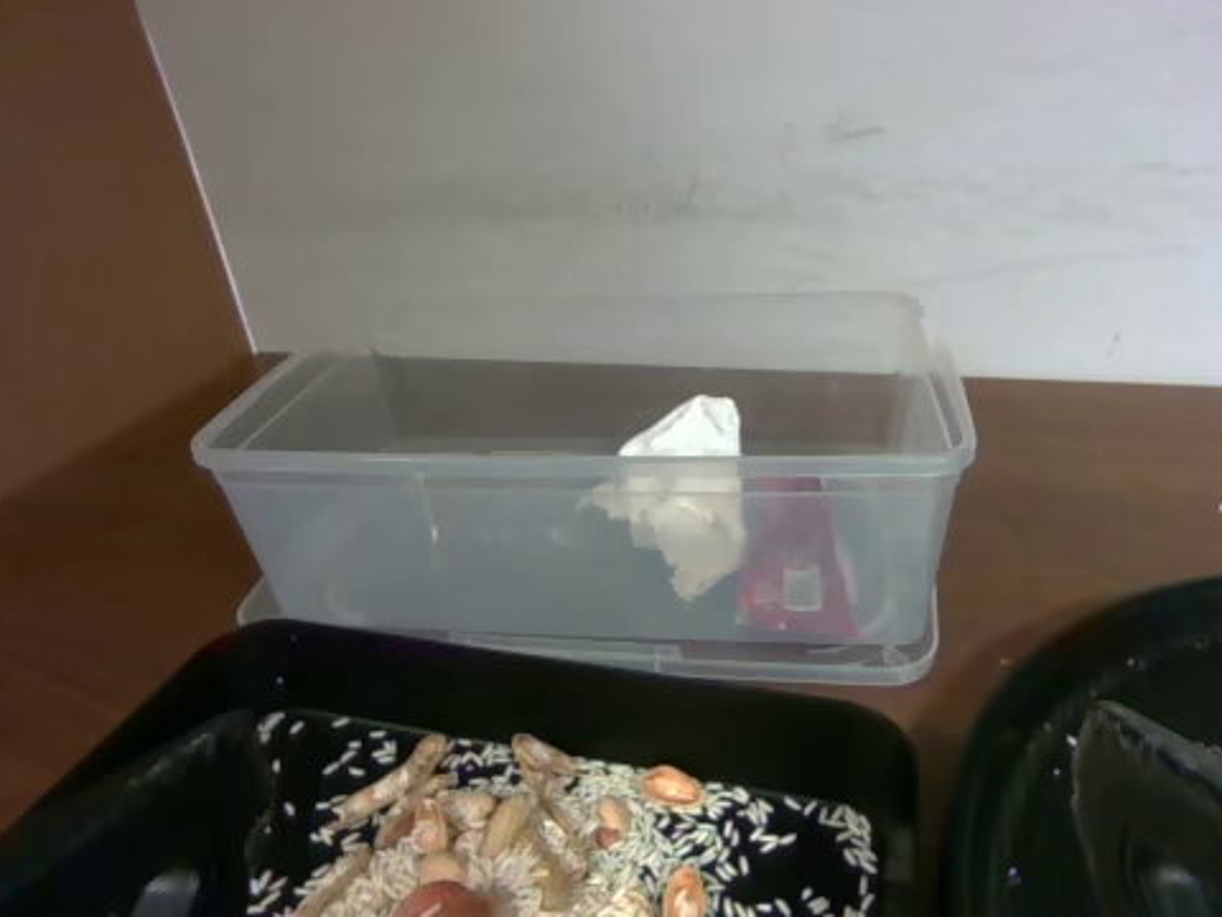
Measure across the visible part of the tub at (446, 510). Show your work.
Physical span ≈ 28.7 cm
Opposite edges: (211, 474), (955, 489)
Span in pixels = √((955 − 211)² + (489 − 474)²) = 744 px
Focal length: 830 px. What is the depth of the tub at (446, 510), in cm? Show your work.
Distance from the camera = focal length × physical span / span in pixels = 830 × 28.7 / 744 = 32.0 cm
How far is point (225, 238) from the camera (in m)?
0.70
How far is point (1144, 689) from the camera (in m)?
0.32
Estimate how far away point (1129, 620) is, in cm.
33.0
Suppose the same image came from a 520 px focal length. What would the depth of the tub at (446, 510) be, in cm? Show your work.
Distance from the camera = focal length × physical span / span in pixels = 520 × 28.7 / 744 = 20.1 cm
